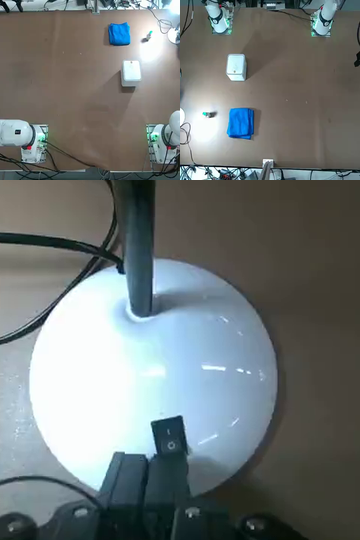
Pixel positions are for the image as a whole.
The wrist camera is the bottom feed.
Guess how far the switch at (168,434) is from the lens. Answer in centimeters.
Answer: Its depth is about 17.9 centimeters.
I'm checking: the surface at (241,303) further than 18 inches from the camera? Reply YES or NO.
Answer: NO.
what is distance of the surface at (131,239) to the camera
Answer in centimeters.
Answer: Estimated at 12.3 centimeters.
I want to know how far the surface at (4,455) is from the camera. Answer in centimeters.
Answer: The depth is 20.2 centimeters.
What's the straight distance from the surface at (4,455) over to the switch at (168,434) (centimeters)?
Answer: 9.7 centimeters or so.
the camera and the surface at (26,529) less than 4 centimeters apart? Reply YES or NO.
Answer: NO.
